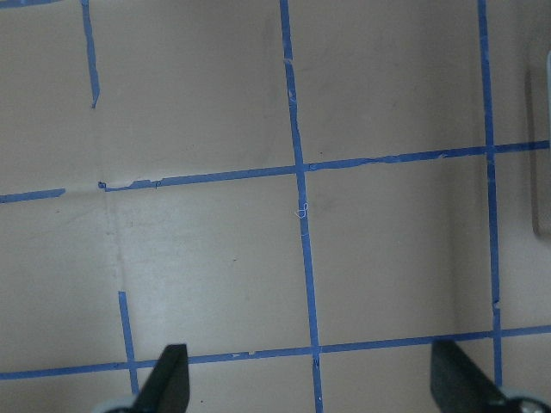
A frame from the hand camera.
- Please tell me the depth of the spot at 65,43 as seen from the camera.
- 49.4 centimeters
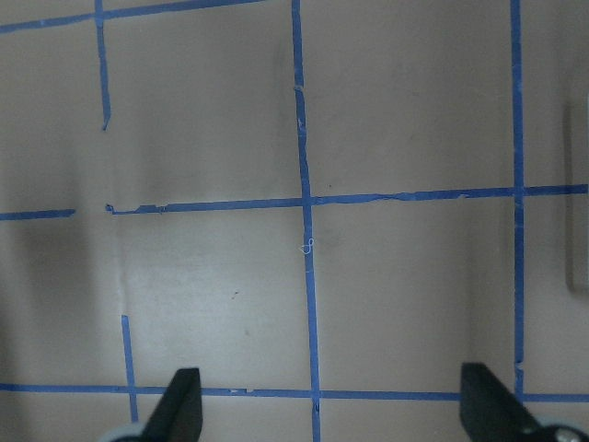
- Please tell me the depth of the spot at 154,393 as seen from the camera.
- 56.4 centimeters
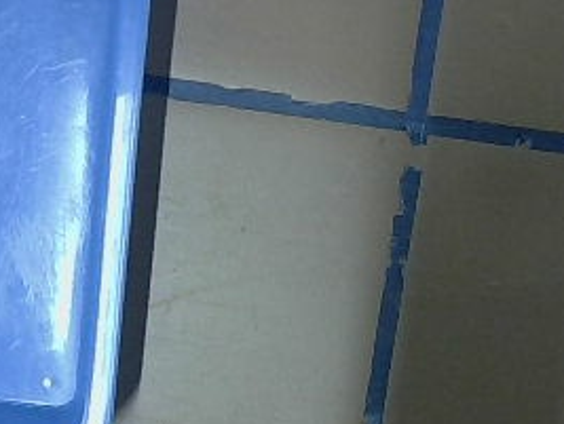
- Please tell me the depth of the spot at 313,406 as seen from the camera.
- 50.5 centimeters
